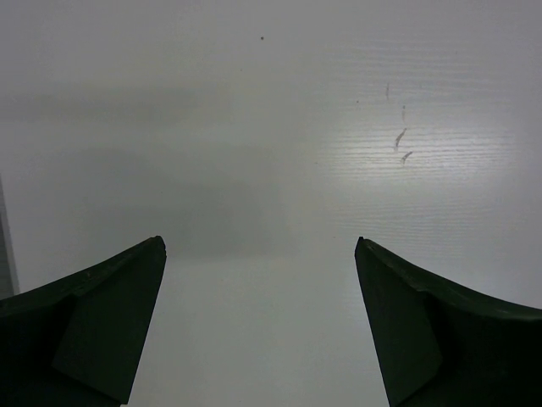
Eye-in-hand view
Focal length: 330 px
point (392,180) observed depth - 285 mm
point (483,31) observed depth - 262 mm
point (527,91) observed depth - 270 mm
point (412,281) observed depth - 92 mm
